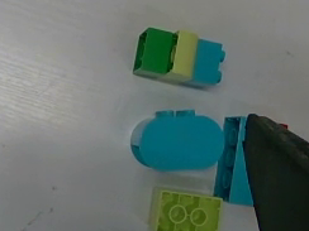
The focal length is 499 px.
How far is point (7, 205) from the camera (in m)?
0.354
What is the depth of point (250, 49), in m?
0.403
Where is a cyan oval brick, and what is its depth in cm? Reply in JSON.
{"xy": [177, 140], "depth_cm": 35.1}
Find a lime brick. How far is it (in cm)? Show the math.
Location: (186, 214)
Endpoints: (151, 209), (219, 219)
Size in the image = √((219 - 151)² + (219 - 209)²) = 69 px
Physical size ≈ 5.1 cm
Depth = focal length × physical size / size in the image = 499 × 5.1 / 69 = 36.9 cm
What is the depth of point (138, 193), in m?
0.373
